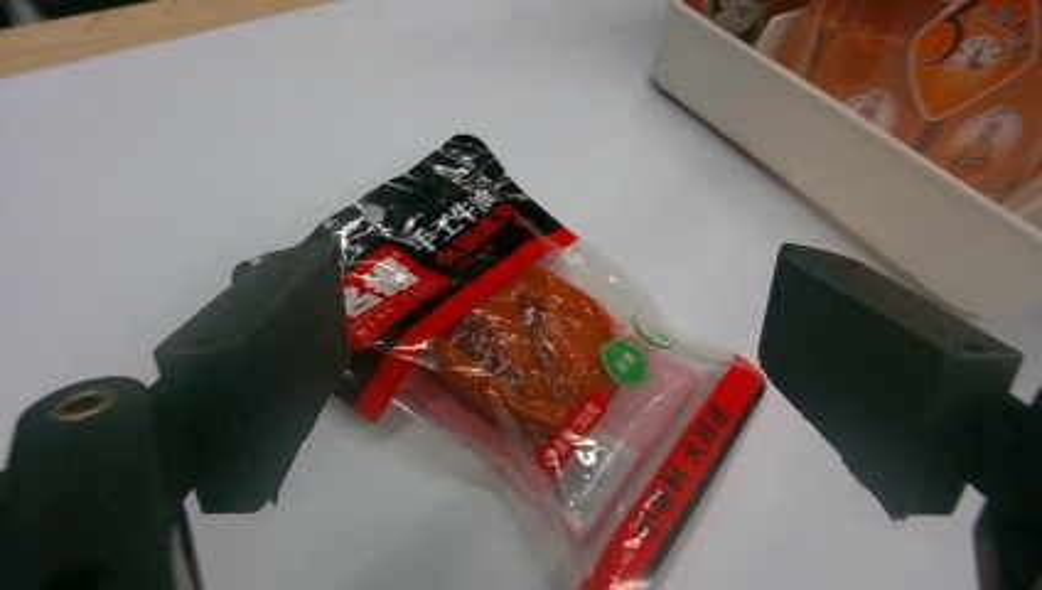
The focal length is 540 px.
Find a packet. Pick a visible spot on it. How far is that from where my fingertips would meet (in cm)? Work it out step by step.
Where the fingertips would meet: pixel (544, 272), depth: about 10.8 cm
Packet: pixel (514, 342), depth: about 16.9 cm
Forward = object depth - fingertip depth = 16.9 - 10.8 = 6.1 cm
Right of the fingertips: about -0.7 cm
Down from the fingertips: about 2.0 cm
Distance = sqrt(forward^2 + right^2 + down^2) = sqrt(6.1^2 + (-0.7)^2 + 2.0^2) = 6.5 cm
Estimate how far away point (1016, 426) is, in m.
0.063
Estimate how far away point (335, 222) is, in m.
0.194
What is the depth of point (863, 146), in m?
0.227
